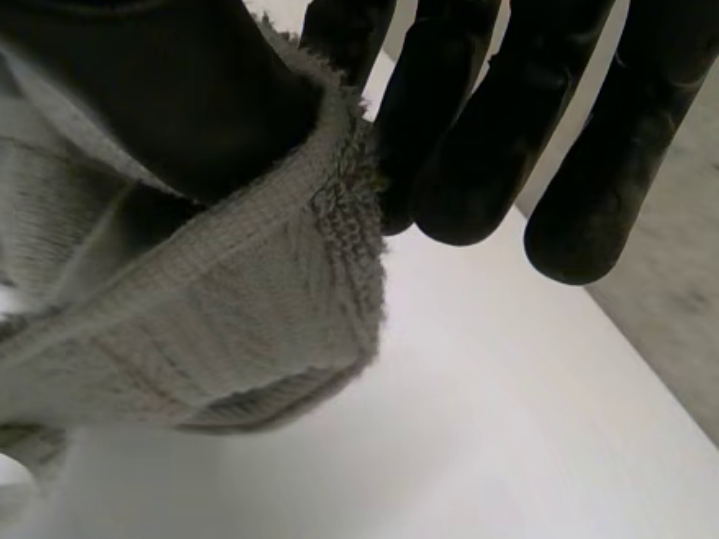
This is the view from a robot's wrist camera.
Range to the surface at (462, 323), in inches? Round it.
20 inches
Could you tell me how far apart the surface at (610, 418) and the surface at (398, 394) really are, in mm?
220 millimetres
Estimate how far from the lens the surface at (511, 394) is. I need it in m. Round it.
0.48 metres
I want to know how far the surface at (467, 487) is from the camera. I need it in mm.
386 millimetres
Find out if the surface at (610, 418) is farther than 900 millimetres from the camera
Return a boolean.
False
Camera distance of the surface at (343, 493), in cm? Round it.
34 centimetres
